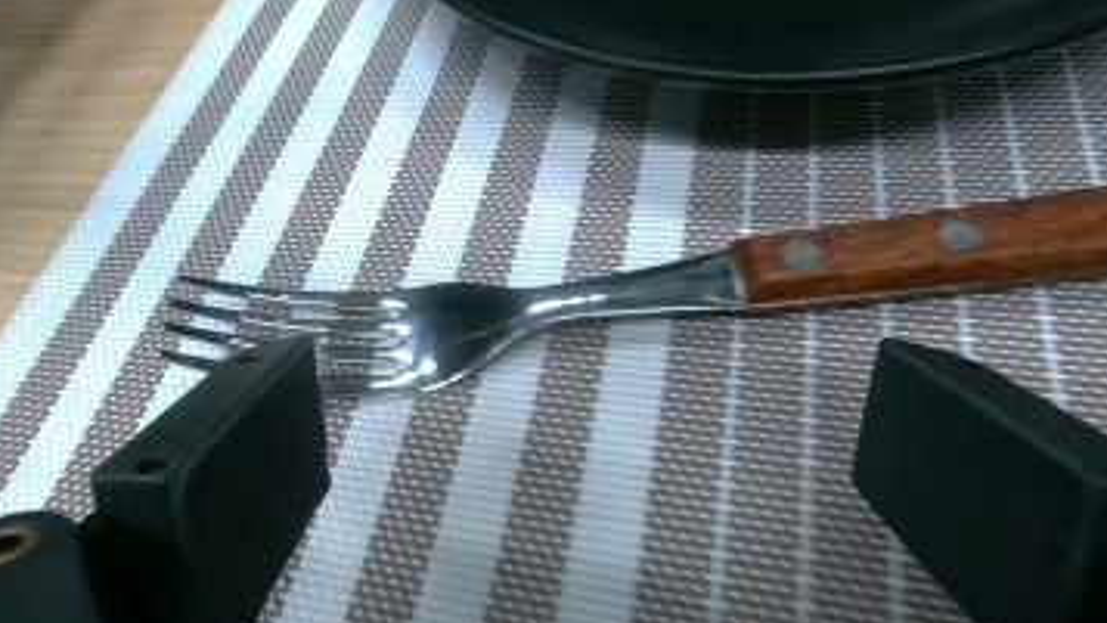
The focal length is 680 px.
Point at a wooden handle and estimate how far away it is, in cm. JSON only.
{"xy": [1096, 230], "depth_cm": 11.2}
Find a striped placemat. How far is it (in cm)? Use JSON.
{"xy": [600, 547], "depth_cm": 10.9}
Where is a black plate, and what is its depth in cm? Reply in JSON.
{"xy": [773, 29], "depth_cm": 14.9}
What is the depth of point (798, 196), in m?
0.138
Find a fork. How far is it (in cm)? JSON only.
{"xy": [407, 339], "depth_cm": 13.5}
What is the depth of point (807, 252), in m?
0.120
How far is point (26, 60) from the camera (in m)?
0.216
